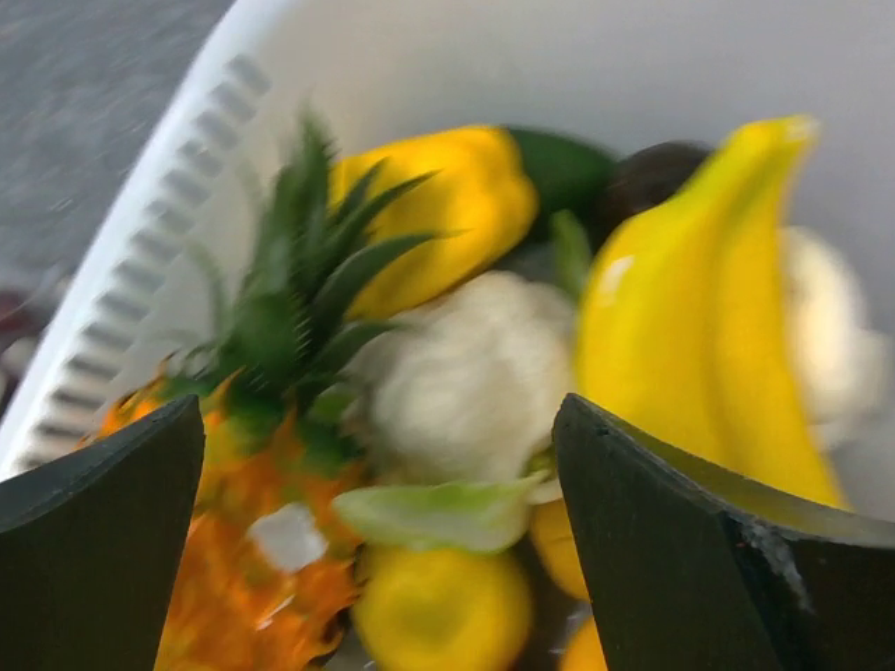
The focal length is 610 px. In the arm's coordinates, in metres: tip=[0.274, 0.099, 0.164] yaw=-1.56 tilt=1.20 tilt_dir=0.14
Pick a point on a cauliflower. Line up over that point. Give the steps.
Cauliflower: pixel (473, 378)
Going straight down, the gripper lands at: (428, 429)
Error right in the picture: about 0.015 m
Error up in the picture: about 0.016 m
Picture right, in the arm's axes = (cos(yaw), sin(yaw)) = (cos(-1.56), sin(-1.56)) = (0.011, -1.000)
Picture up, in the arm's axes = (-sin(yaw), cos(yaw)) = (1.000, 0.011)
Move = error right * picture right + error up * picture up = 0.015 * (0.011, -1.000) + 0.016 * (1.000, 0.011) = (0.016, -0.015) m
New position = tip + move = (0.274, 0.099) + (0.016, -0.015) = (0.290, 0.084) m
Length of the move = sqrt(0.016^2 + (-0.015)^2) = 0.022 m
Lined up already (within 0.02 m)? 0.022 >= 0.02, so no
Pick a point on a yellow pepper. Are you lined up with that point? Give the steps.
Yellow pepper: pixel (452, 210)
Going straight down, the gripper lands at: (428, 429)
Error right in the picture: about 0.010 m
Error up in the picture: about 0.076 m
Picture right, in the arm's axes = (cos(yaw), sin(yaw)) = (cos(-1.56), sin(-1.56)) = (0.011, -1.000)
Picture up, in the arm's axes = (-sin(yaw), cos(yaw)) = (1.000, 0.011)
Move = error right * picture right + error up * picture up = 0.010 * (0.011, -1.000) + 0.076 * (1.000, 0.011) = (0.076, -0.009) m
New position = tip + move = (0.274, 0.099) + (0.076, -0.009) = (0.350, 0.090) m
Length of the move = sqrt(0.076^2 + (-0.009)^2) = 0.077 m
Lined up (within 0.02 m)? 0.077 >= 0.02, so no
